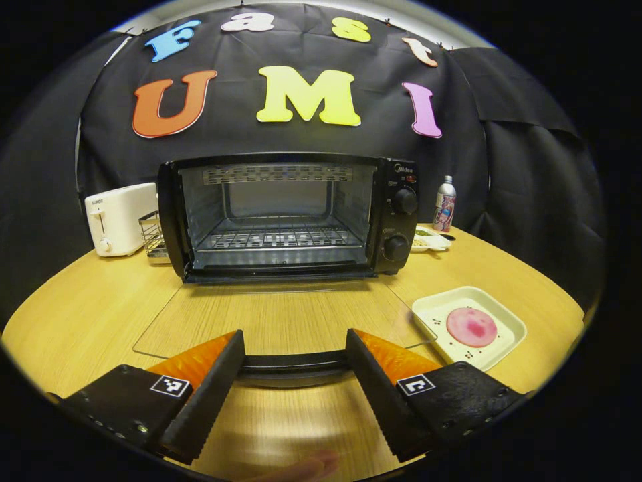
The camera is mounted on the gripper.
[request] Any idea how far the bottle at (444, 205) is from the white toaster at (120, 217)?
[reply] 79.3 centimetres
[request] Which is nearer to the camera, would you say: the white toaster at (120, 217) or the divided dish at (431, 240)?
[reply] the white toaster
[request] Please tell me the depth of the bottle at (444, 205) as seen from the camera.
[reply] 52.7 centimetres
